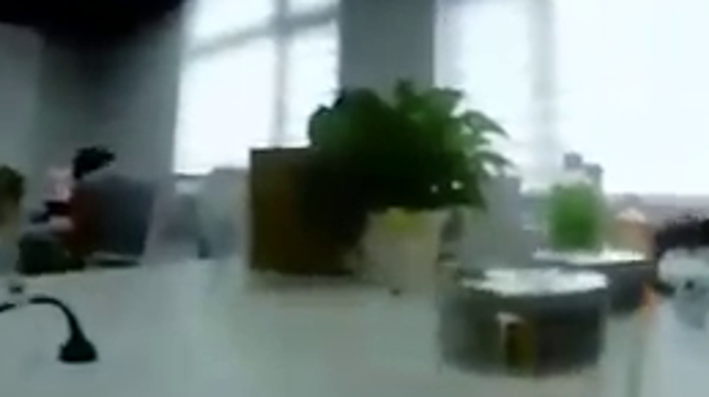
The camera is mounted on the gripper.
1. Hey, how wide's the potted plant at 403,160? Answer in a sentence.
Side to side, the width of the potted plant at 403,160 is about 30.6 centimeters.
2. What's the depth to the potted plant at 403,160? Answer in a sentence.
Along the camera's viewing axis, the potted plant at 403,160 is 98.7 centimeters out.
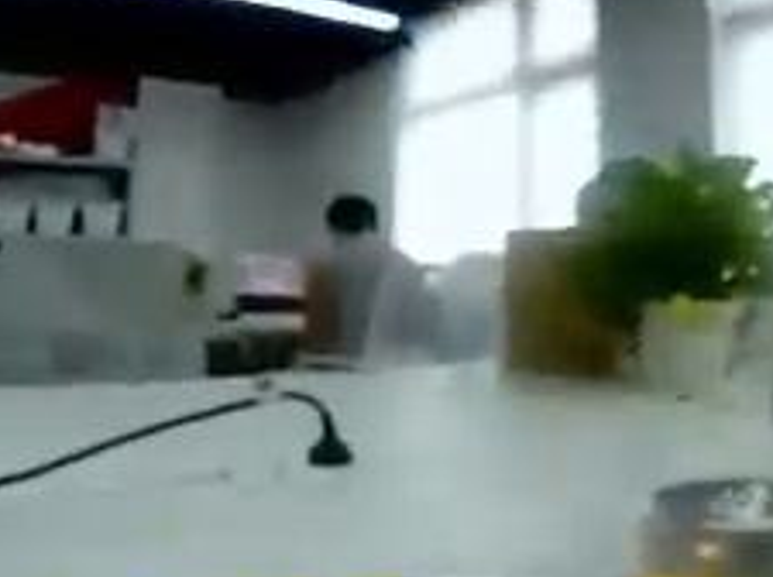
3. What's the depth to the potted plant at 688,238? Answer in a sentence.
Along the camera's viewing axis, the potted plant at 688,238 is 101.0 centimeters out.
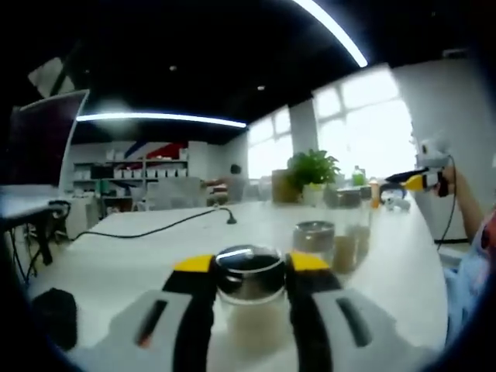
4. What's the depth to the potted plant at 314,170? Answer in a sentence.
Along the camera's viewing axis, the potted plant at 314,170 is 96.8 centimeters out.
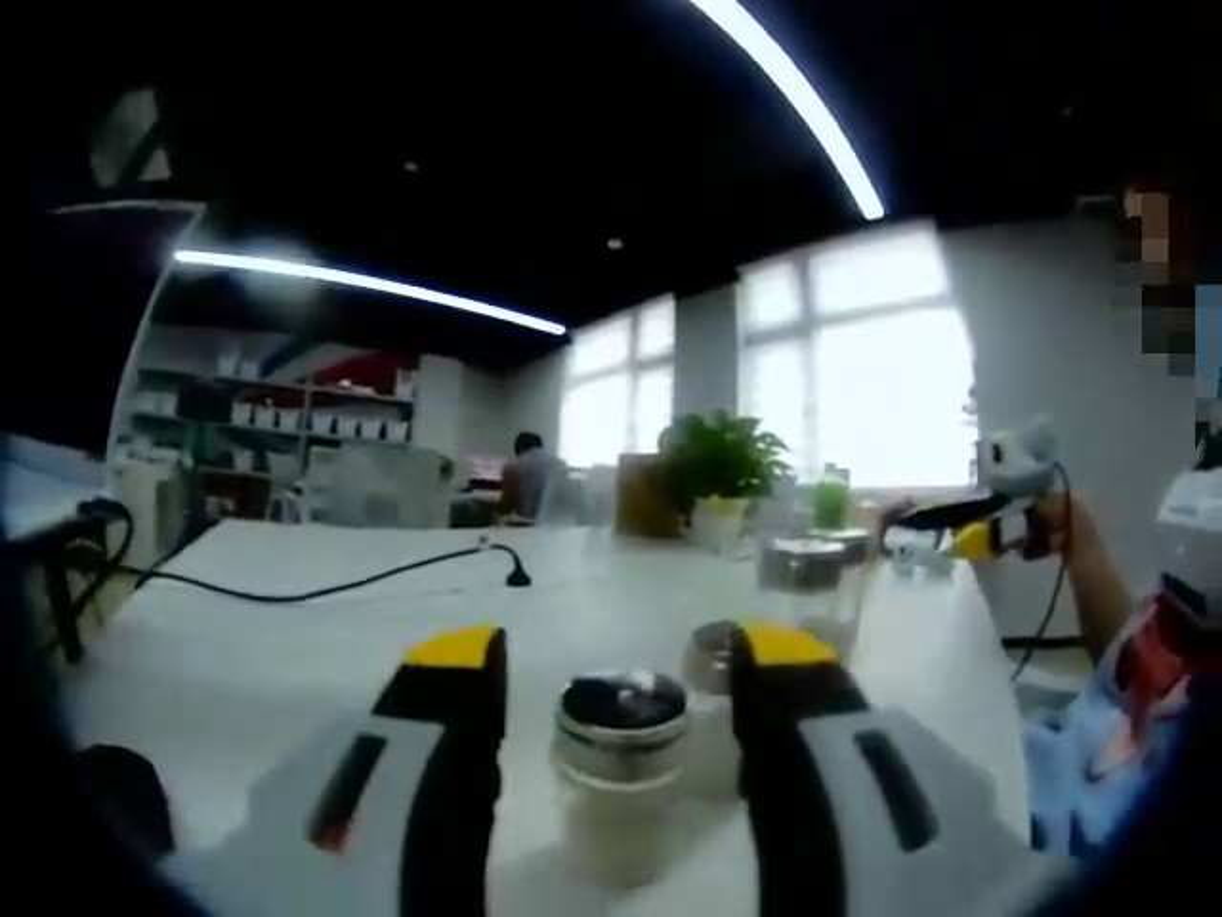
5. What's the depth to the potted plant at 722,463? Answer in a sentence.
Along the camera's viewing axis, the potted plant at 722,463 is 104.1 centimeters out.
